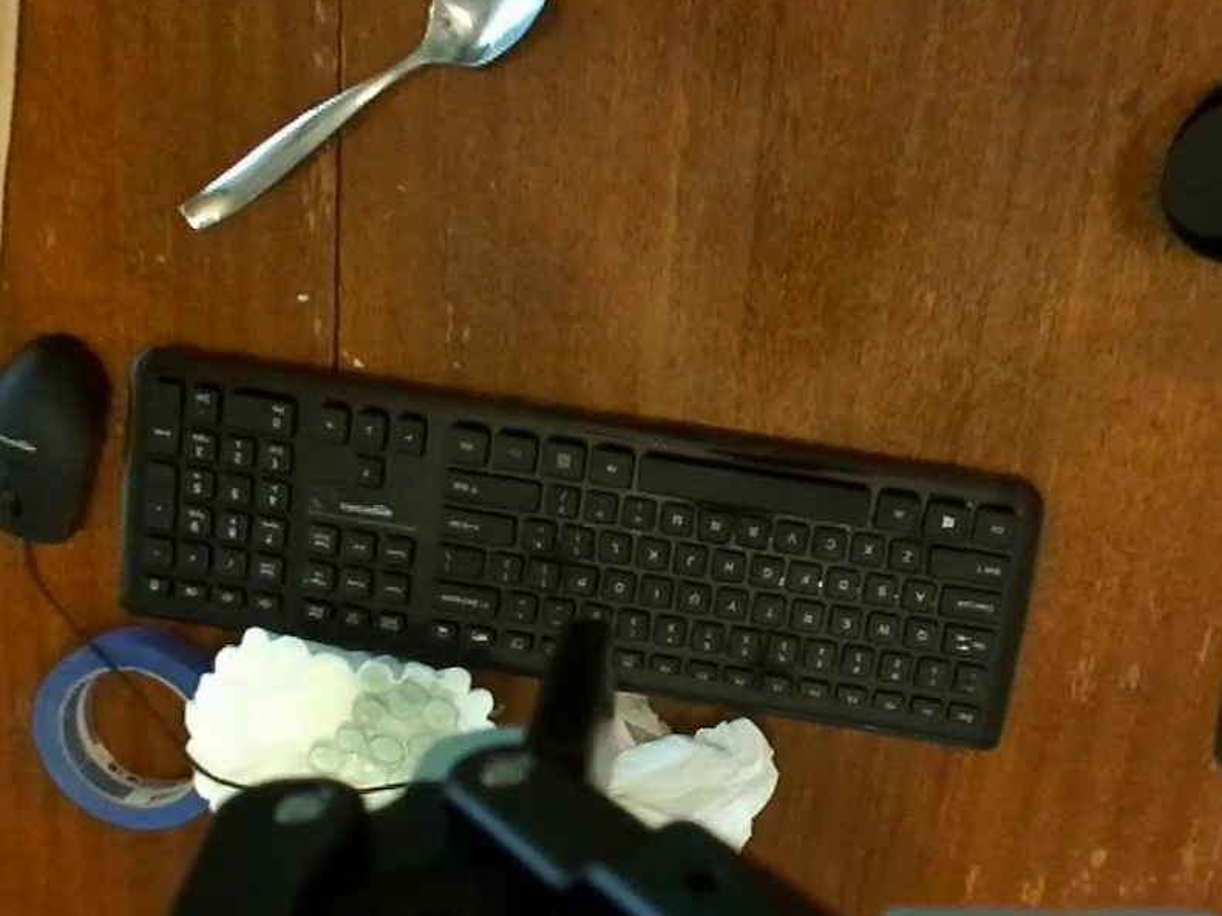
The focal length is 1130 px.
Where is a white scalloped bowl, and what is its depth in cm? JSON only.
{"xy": [275, 698], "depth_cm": 55.9}
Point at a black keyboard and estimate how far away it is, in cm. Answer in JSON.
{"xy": [669, 559], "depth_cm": 56.3}
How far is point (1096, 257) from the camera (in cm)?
52.7
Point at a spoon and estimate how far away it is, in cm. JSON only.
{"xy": [322, 128], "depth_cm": 52.8}
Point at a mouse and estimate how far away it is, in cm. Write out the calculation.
Location: (31, 436)
Endpoints: (12, 536), (59, 333)
Span in pixels = √((59 − 12)² + (536 − 333)²) = 208 px
Real span ≈ 10.6 cm
Depth = focal length × real span / span in pixels = 1130 × 10.6 / 208 = 57.6 cm
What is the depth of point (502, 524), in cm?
56.3
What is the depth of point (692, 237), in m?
0.536
